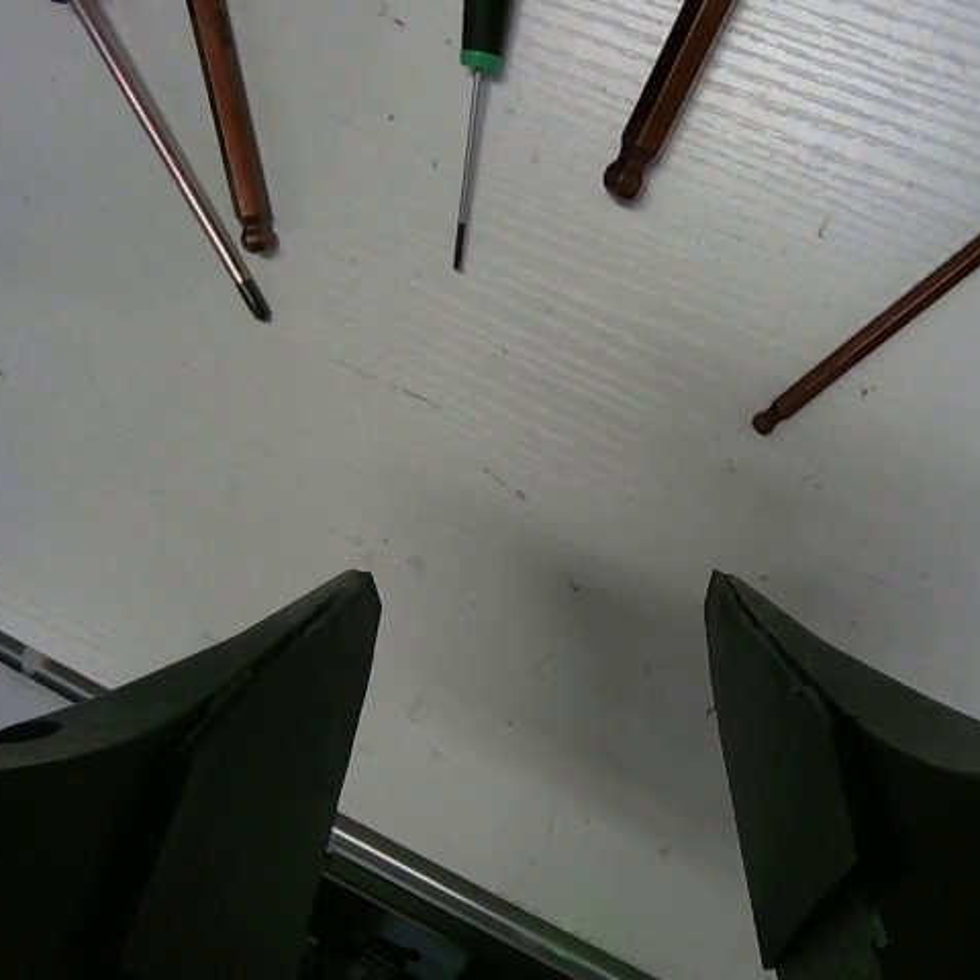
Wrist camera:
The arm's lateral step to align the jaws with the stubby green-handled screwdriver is 1.6cm to the left.
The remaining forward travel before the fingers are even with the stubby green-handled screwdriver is 12.6cm.
